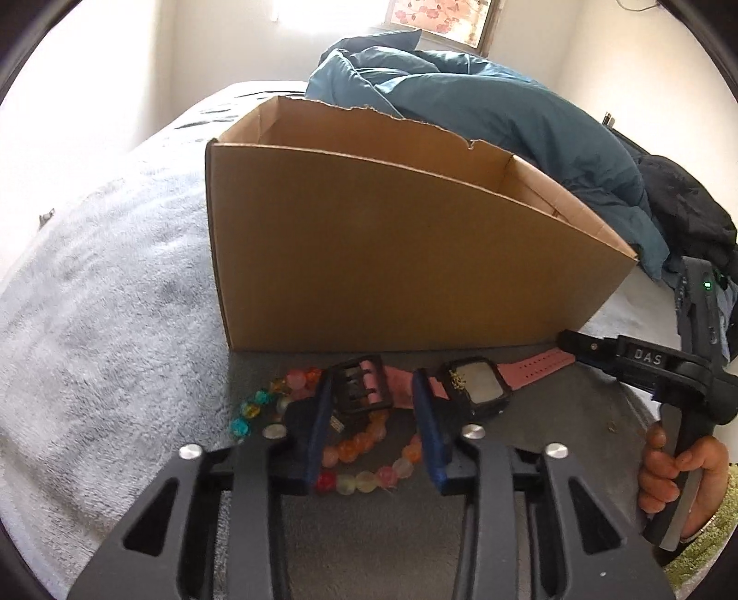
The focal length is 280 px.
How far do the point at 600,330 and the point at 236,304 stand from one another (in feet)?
1.187

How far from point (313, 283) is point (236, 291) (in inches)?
1.33

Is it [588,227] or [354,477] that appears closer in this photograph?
[354,477]

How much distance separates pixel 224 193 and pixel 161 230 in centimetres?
18.1

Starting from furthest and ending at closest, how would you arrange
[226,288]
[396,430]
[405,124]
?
[405,124] → [396,430] → [226,288]

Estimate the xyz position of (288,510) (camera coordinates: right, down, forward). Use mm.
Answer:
(-34, 83, 95)

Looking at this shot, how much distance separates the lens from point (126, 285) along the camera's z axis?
0.489 ft

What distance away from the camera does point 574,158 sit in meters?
0.458

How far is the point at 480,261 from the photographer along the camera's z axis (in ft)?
0.406

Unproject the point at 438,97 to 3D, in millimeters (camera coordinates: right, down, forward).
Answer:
(131, -408, 414)

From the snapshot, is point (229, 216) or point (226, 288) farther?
point (226, 288)

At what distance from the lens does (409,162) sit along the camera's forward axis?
28.5cm

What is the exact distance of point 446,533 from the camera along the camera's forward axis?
3.92 inches

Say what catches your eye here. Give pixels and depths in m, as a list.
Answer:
- cardboard box (392, 249): 0.110 m
- pink watch (471, 388): 0.150 m

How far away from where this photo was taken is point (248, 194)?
0.082 metres

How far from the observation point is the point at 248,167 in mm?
75

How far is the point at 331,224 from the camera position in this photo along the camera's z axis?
0.318 ft
